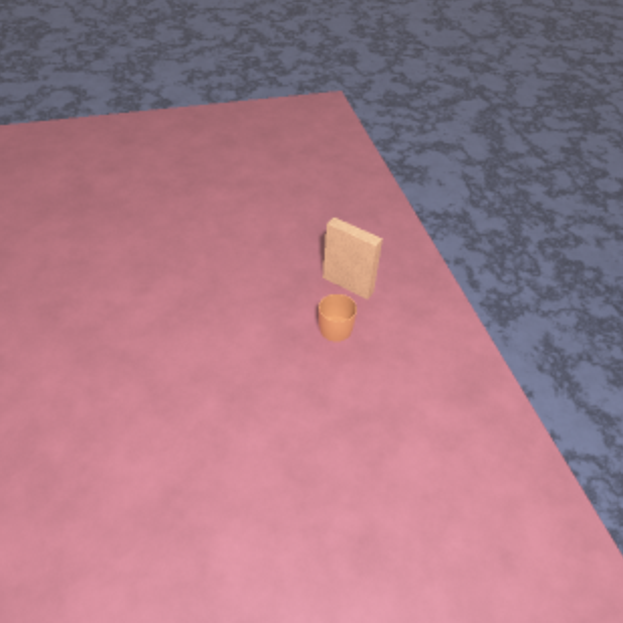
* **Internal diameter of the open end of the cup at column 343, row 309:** 0.054 metres
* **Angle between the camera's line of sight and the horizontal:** 47°
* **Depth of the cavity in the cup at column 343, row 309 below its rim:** 0.044 metres
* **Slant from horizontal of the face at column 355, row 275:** 90°
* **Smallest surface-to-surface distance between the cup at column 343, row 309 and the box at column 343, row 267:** 0.055 metres
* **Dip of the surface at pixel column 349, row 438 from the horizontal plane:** 0°
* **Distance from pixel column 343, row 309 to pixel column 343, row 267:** 0.072 metres
